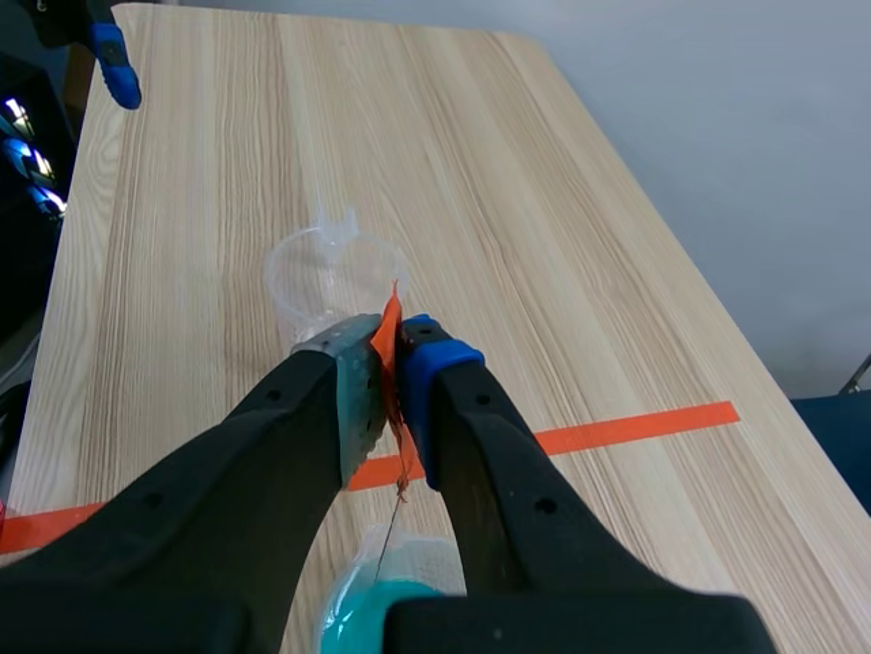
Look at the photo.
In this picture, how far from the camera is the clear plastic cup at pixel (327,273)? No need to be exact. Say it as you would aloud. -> forty-six centimetres
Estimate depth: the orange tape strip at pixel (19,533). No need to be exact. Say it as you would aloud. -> thirty centimetres
